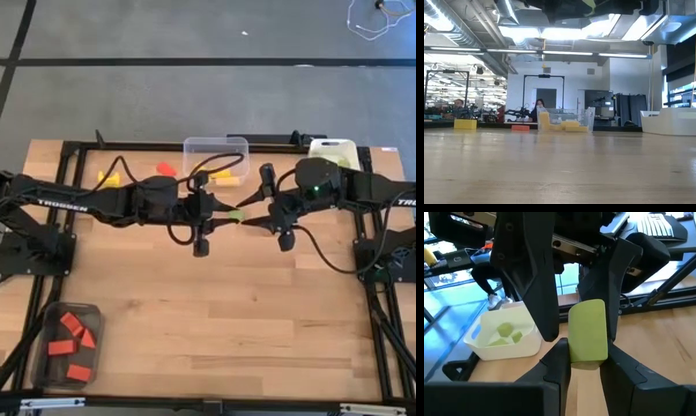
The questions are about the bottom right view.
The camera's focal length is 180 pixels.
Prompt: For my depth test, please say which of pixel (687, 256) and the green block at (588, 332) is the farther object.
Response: Pixel (687, 256) is further away.

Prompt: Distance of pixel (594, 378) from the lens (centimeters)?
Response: Its depth is about 41.6 centimeters.

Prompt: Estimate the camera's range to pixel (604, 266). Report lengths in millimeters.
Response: I'd estimate 156 millimeters.

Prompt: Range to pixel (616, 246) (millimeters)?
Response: About 150 millimeters from the camera.

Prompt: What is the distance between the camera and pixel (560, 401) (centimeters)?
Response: About 6.2 centimeters.

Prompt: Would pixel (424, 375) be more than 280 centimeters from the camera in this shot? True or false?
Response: False

